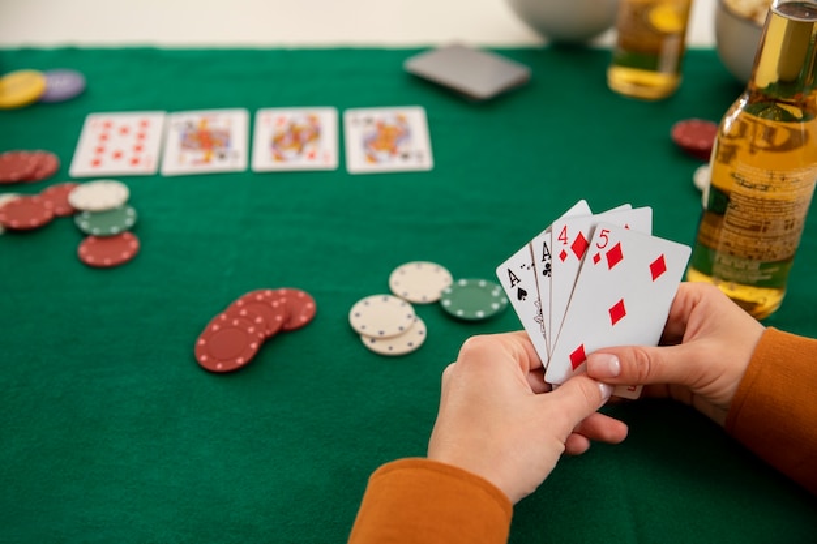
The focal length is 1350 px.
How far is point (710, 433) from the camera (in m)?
0.695
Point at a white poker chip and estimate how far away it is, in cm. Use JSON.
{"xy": [381, 316], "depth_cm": 76.9}
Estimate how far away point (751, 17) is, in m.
0.902
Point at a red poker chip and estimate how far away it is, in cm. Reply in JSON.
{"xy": [227, 343], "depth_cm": 75.0}
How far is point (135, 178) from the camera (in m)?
0.900
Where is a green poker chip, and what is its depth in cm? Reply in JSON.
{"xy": [474, 299], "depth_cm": 78.1}
